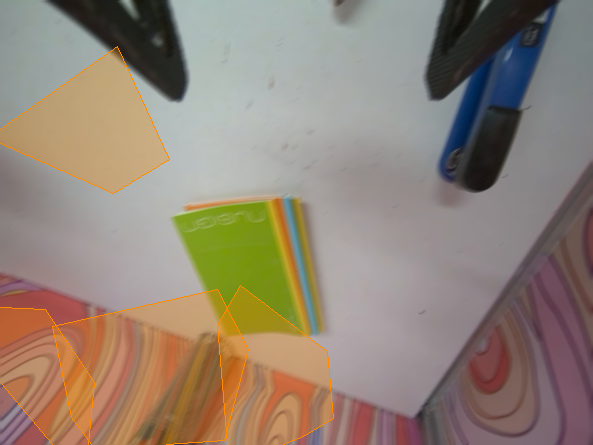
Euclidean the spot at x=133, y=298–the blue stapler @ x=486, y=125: 0.606 metres
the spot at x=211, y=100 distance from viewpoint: 0.298 metres
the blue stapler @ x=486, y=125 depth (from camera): 0.187 metres
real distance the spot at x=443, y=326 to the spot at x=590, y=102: 0.280 metres
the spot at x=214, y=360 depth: 0.459 metres
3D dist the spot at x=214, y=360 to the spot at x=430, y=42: 0.530 metres
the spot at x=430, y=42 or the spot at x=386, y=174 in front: the spot at x=430, y=42
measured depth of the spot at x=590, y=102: 0.201 metres
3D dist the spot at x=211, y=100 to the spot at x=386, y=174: 0.217 metres
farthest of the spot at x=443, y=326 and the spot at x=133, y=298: the spot at x=133, y=298
